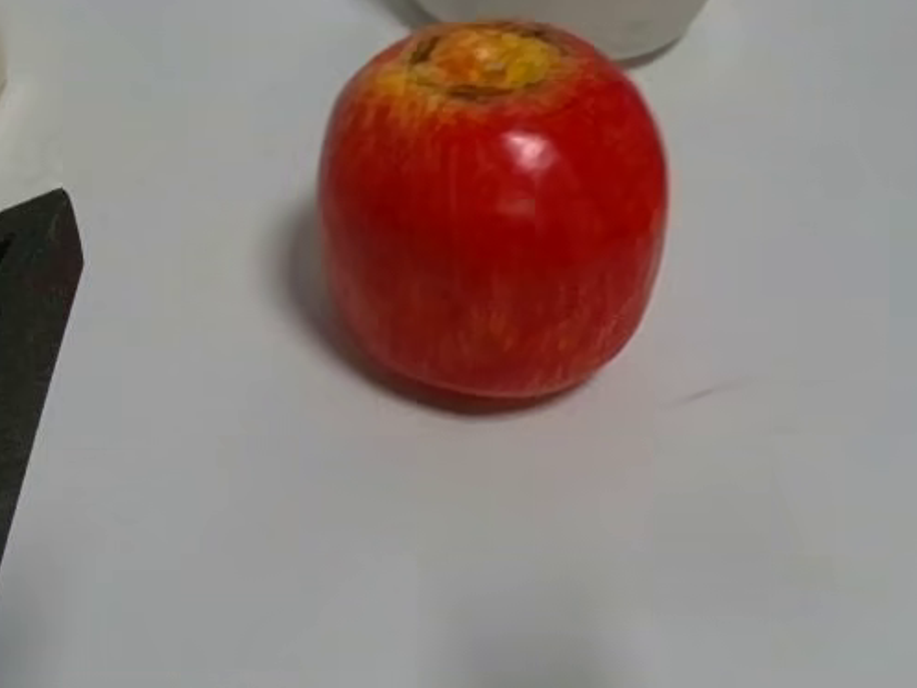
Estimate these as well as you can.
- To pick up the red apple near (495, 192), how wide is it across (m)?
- About 0.072 m, judging by the image.
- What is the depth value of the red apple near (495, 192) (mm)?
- Approximately 233 mm.
